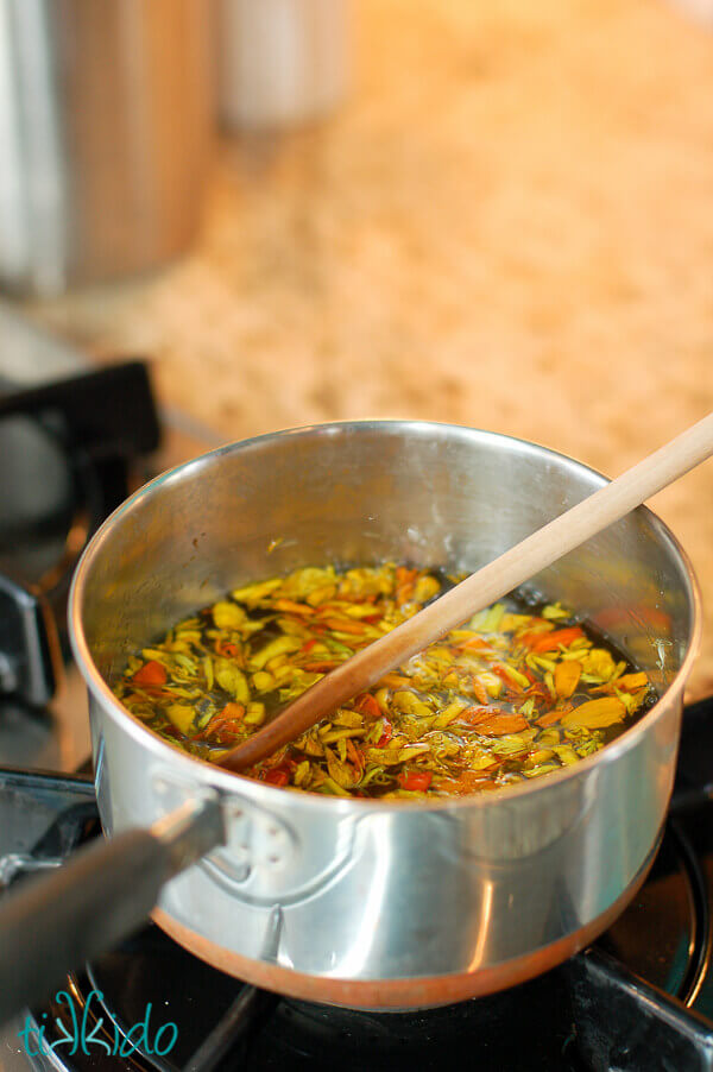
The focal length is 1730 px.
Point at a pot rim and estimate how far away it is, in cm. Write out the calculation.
Pixel: (363, 804)
Endpoints: (68, 618), (695, 656)
Size in the image = √((695 - 68)² + (656 - 618)²) = 628 px
True size ≈ 17.3 cm
Distance from the camera = focal length · true size / size in the image = 1730 · 17.3 / 628 = 47.7 cm
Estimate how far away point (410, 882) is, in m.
0.47
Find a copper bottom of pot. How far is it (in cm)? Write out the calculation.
Pixel: (401, 988)
Endpoints: (172, 938), (625, 906)
Size in the image = √((625 - 172)² + (938 - 906)²) = 454 px
True size ≈ 13.2 cm
Distance from the camera = focal length · true size / size in the image = 1730 · 13.2 / 454 = 50.3 cm
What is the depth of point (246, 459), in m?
0.62
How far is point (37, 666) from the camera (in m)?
0.70
